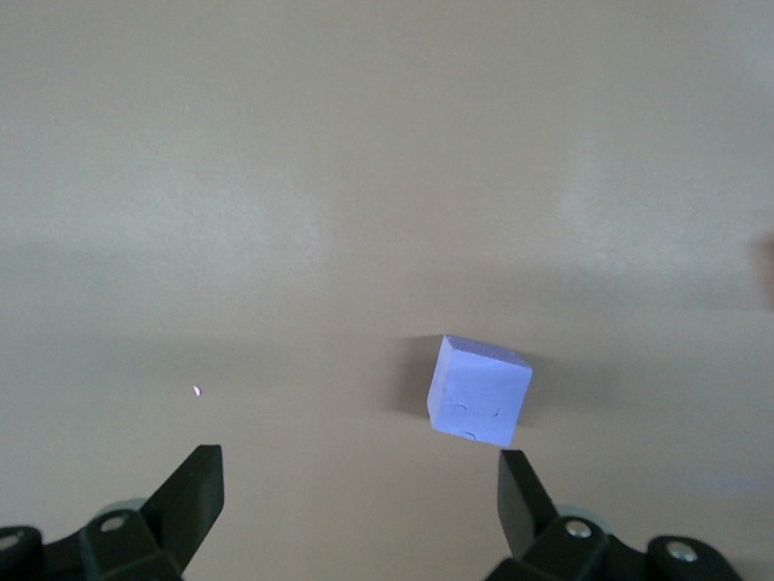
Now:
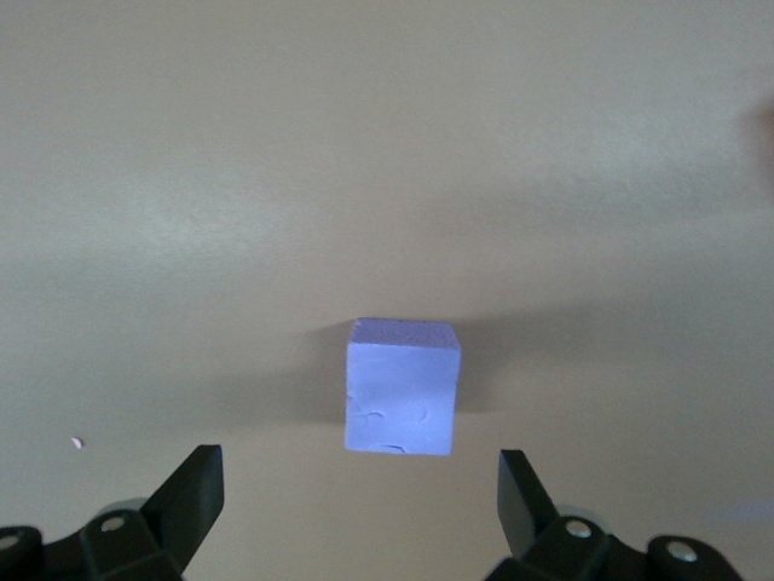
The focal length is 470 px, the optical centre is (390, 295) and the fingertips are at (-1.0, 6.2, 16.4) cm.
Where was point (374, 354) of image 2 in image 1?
[469, 360]
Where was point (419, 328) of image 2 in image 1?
[495, 350]
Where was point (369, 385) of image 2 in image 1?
[461, 383]
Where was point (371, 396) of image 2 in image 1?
[461, 391]
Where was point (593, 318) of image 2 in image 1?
[621, 369]
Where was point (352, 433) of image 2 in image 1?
[440, 418]
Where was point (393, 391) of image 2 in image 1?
[477, 391]
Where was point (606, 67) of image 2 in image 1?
[661, 188]
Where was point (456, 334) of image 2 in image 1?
[524, 360]
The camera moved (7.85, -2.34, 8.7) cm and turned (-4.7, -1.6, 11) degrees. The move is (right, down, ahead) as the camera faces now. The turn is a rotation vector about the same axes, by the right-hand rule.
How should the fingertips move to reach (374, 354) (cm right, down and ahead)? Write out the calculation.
Same point in image 1: (469, 360)
Lens distortion: small
Without the rotation = (469, 360) rotated by (4.7, 1.6, -11) degrees = (489, 304)
Disparity in x = 489 - 374 = 115 px
Pixels from centre = 489 - 390 = 99 px
Depth = (focal length × move right - pixels from centre × move ahead) / disparity = (470 × 7.85 - 99 × 8.7) / 115 = (3689.5 - 861.3) / 115 = 2828.2 / 115 = 24.6 cm
Right of the camera = (x - centre x) × depth / focal length = (374 - 390) × 24.6 / 470 = -0.8 cm
Down from the camera = (y - centre y) × depth / focal length = (354 - 295) × 24.6 / 470 = 3.1 cm
From the fingertips = (right, down, depth) - fingertips = (-0.8, 3.1, 24.6) - (-1.0, 6.2, 16.4) = (0.2, -3.1, 8.2) cm
If I closed now, would that point be between the fingertips? no
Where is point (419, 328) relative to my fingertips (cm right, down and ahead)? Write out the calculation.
Same point in image 1: (495, 350)
Lens distortion: small
Without the rotation = (495, 350) rotated by (4.7, 1.6, -11) degrees = (513, 289)
Disparity in x = 513 - 419 = 94 px
Pixels from centre = 513 - 390 = 123 px
Depth = (focal length × move right - pixels from centre × move ahead) / disparity = (470 × 7.85 - 123 × 8.7) / 94 = (3689.5 - 1070.1) / 94 = 2619.4 / 94 = 27.9 cm
Right of the camera = (x - centre x) × depth / focal length = (419 - 390) × 27.9 / 470 = 1.7 cm
Down from the camera = (y - centre y) × depth / focal length = (328 - 295) × 27.9 / 470 = 2.0 cm
From the fingertips = (right, down, depth) - fingertips = (1.7, 2.0, 27.9) - (-1.0, 6.2, 16.4) = (2.7, -4.2, 11.5) cm
If I closed now, would that point be between the fingertips? no
